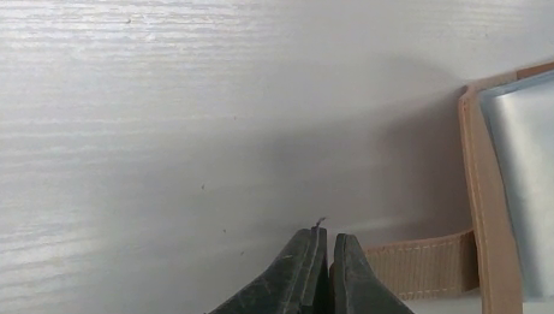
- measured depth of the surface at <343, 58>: 20.2 centimetres
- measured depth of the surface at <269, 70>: 19.8 centimetres
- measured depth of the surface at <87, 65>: 18.9 centimetres
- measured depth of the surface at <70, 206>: 19.3 centimetres
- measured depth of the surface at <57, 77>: 18.8 centimetres
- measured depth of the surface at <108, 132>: 19.2 centimetres
